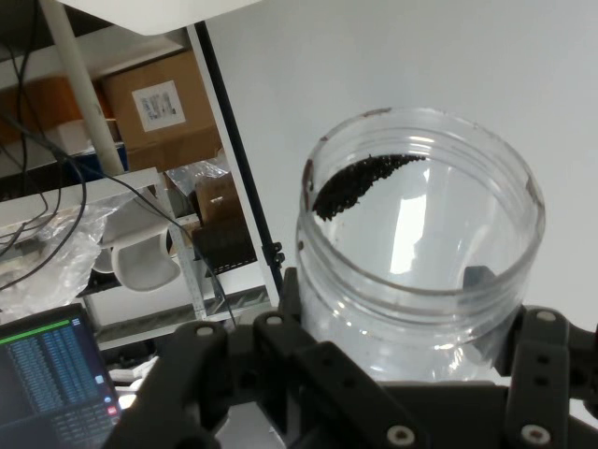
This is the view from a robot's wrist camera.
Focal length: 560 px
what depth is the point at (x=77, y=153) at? approximately 1.25 m
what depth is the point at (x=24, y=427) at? approximately 0.95 m
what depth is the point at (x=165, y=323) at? approximately 2.35 m
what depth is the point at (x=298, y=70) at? approximately 1.03 m
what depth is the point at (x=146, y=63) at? approximately 1.27 m
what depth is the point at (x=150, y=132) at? approximately 1.29 m
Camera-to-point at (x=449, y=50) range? approximately 0.95 m
